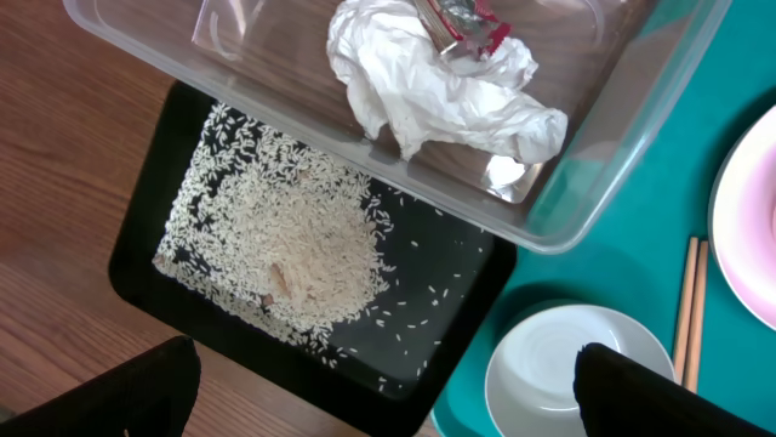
(1) Is the black tray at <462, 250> left or right of the robot hand?
Solution: right
(2) tool tip to the white bowl at <529, 378>, in tool frame
(Unit: m)
Solution: right: 0.107 m, then down: 0.169 m, then forward: 0.146 m
(3) What is the remaining forward travel for the fingers to reach the black tray? (Unit: m)
Solution: approx. 0.191 m
